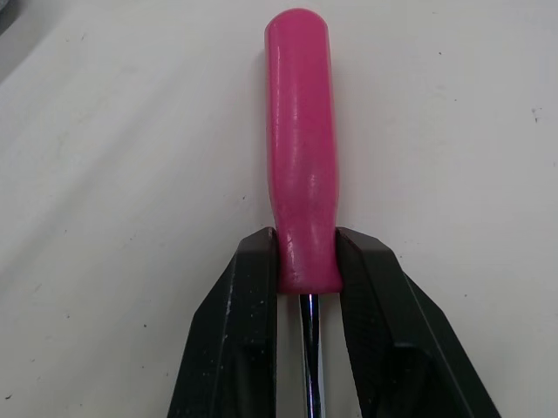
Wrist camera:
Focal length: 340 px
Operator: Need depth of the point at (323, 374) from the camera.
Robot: Approximately 0.091 m.
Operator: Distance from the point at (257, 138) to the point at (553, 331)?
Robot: Approximately 0.104 m.
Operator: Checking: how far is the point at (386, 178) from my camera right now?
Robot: Approximately 0.108 m.
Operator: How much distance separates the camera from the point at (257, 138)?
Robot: Approximately 0.112 m.
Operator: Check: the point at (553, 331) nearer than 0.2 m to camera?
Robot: Yes.
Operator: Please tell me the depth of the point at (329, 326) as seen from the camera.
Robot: Approximately 0.096 m.
